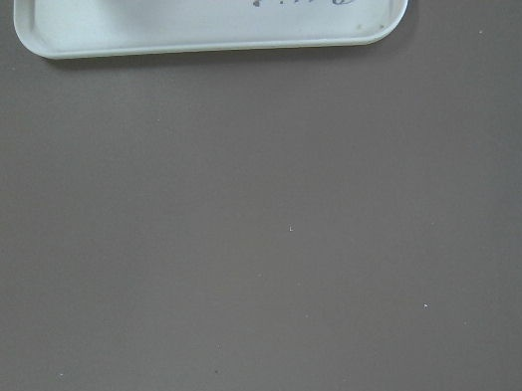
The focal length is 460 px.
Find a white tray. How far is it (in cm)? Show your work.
Position in the image: (56, 29)
Edge pixels: (16, 29), (392, 29)
Size in the image = 392 - 16 = 376 px
True size ~ 29.6 cm
Depth = focal length * true size / size in the image = 460 * 29.6 / 376 = 36.2 cm
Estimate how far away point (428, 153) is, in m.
0.342
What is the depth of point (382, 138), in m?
0.345
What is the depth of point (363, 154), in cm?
34.6
